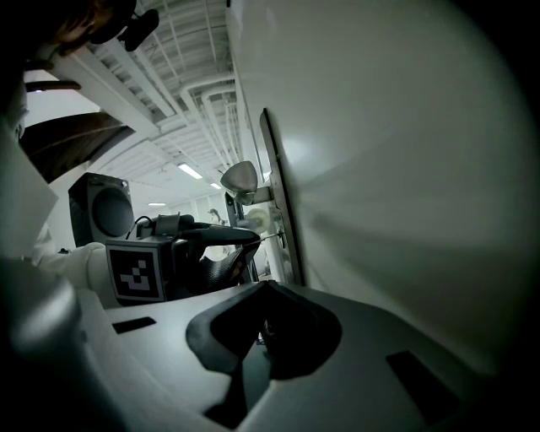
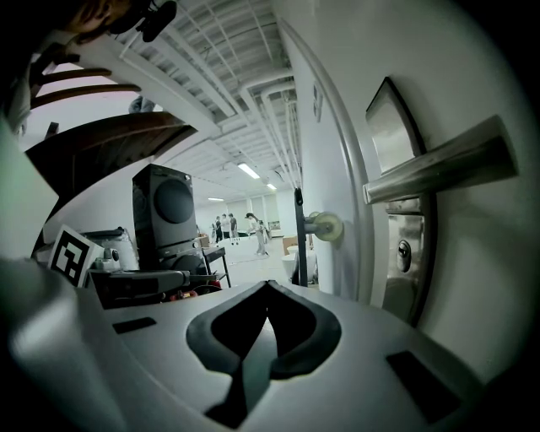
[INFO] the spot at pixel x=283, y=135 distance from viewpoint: 203.7 cm
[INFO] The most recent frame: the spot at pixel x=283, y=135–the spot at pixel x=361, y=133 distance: 230.2 cm
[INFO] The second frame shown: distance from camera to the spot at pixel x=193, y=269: 128.0 cm
